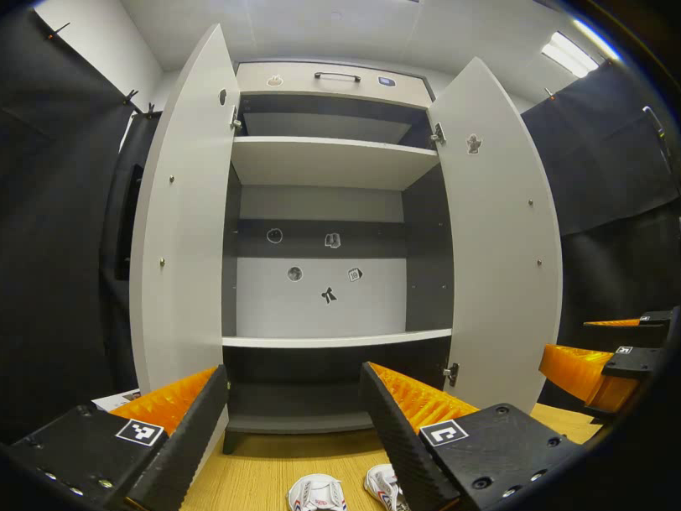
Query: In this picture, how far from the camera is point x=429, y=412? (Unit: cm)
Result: 9.0 cm
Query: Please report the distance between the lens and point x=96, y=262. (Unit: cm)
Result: 62.0 cm
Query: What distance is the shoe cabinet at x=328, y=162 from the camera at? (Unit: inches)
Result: 23.4 in
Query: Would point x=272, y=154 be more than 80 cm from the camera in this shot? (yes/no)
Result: no
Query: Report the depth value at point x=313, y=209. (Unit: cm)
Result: 71.6 cm
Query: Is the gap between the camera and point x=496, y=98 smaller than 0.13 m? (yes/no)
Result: no
